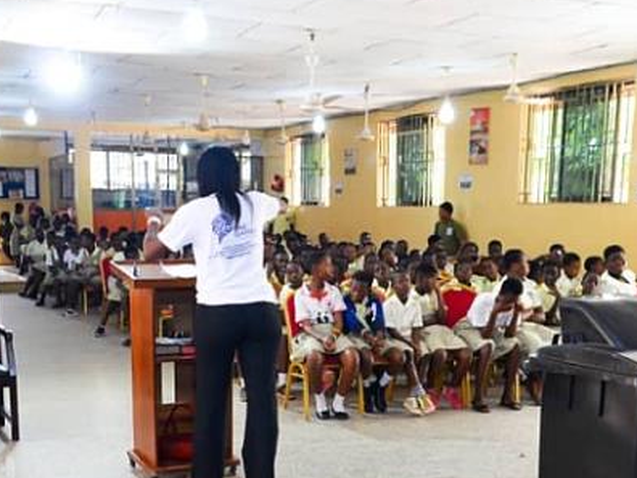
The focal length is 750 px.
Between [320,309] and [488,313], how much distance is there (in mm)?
1296

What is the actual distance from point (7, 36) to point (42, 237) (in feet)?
18.6

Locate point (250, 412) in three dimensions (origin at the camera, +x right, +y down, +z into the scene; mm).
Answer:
(-313, 799, 3421)

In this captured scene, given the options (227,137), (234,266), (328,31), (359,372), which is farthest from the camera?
(227,137)

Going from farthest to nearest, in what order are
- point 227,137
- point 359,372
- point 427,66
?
point 227,137 → point 427,66 → point 359,372

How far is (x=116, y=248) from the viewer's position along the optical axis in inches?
386

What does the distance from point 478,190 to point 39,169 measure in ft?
38.7

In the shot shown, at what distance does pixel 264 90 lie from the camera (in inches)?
403

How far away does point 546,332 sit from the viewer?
19.0 feet

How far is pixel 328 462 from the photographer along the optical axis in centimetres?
416

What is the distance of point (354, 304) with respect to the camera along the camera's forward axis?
5424 mm

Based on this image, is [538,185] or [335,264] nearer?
[335,264]

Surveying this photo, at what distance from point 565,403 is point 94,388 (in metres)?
4.32

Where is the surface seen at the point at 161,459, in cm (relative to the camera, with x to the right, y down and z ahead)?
(-81, 114, 384)

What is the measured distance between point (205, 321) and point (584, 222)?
602 cm

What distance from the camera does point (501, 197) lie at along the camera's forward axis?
9.49m

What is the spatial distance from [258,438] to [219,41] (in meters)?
4.55

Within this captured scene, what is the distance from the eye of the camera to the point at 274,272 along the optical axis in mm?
7226

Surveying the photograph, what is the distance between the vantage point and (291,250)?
9172 mm

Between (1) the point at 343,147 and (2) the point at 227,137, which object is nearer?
(1) the point at 343,147

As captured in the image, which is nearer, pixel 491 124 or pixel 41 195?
pixel 491 124

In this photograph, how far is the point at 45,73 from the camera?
8826 mm

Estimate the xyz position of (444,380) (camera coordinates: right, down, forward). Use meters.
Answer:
(0.98, 1.10, 5.76)
